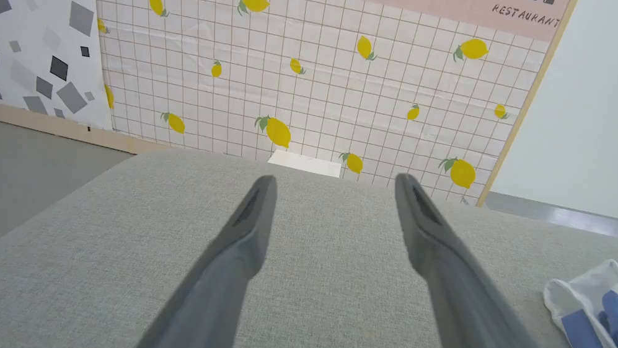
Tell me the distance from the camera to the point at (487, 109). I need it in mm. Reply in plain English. 831 mm from the camera.
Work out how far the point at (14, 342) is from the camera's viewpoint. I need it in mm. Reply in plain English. 206 mm or so.
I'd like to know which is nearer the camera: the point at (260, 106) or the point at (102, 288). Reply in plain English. The point at (102, 288) is nearer.
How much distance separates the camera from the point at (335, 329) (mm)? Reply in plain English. 242 mm or so.
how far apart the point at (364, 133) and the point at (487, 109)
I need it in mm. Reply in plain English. roughly 355 mm
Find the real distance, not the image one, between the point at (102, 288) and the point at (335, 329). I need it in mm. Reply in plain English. It comes to 189 mm.
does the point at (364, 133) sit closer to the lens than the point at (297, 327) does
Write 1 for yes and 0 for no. 0
